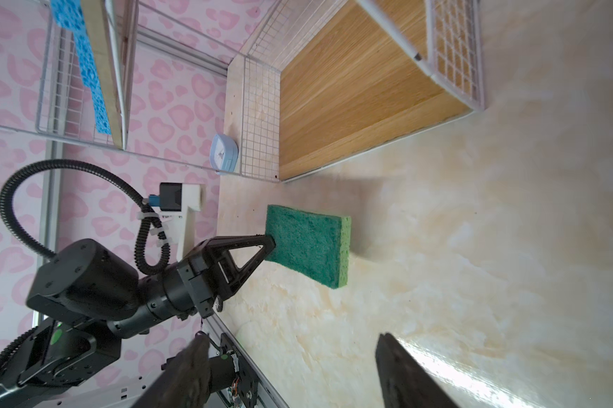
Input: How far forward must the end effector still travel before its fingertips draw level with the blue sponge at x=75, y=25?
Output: 9.2 centimeters
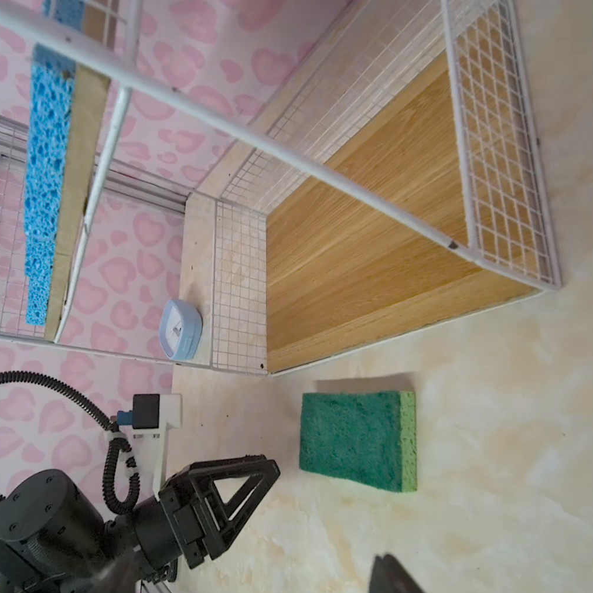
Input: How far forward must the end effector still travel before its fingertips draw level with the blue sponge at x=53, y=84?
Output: 9.6 centimeters
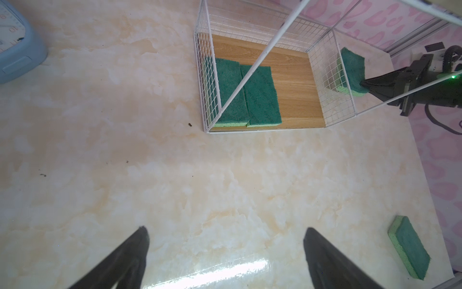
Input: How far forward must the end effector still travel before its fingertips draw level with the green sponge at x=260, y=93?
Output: 25.3 centimeters
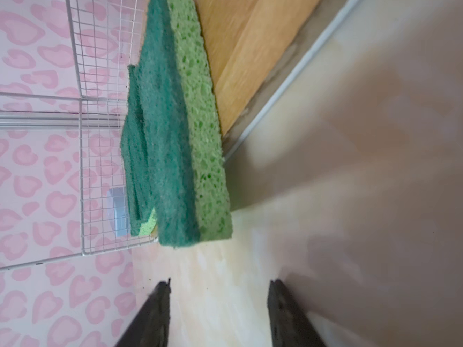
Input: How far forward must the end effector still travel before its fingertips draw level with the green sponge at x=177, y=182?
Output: 1.9 centimeters
